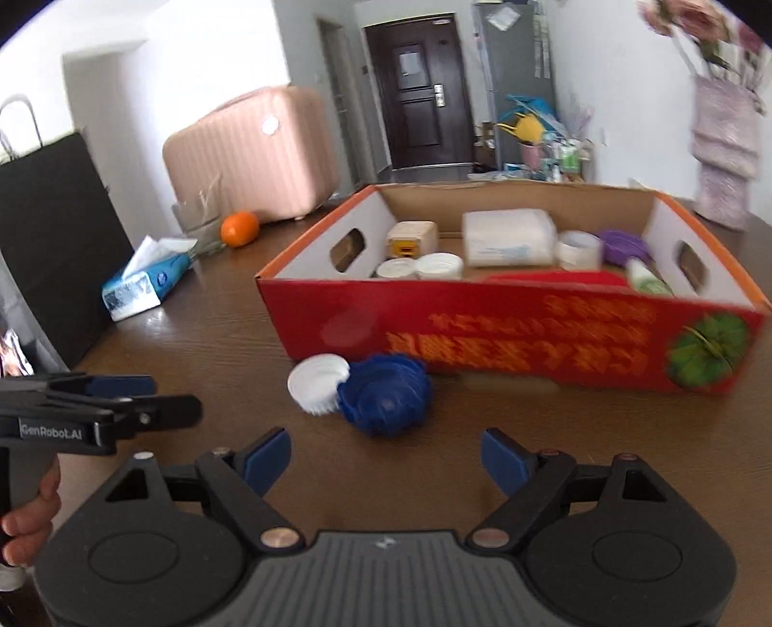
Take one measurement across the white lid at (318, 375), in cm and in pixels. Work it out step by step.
Actual size ≈ 4.1 cm
Endpoints: (306, 412), (326, 353)
Size in pixels = √((326 − 306)² + (412 − 353)²) = 62 px
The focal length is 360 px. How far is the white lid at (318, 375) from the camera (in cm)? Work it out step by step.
Distance from the camera = focal length × actual size ÷ size in pixels = 360 × 4.1 ÷ 62 = 23.8 cm
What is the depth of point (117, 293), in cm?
39.9
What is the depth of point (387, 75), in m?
3.621
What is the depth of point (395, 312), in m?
0.201
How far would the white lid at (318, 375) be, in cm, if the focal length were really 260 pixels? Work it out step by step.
Distance from the camera = focal length × actual size ÷ size in pixels = 260 × 4.1 ÷ 62 = 17.2 cm
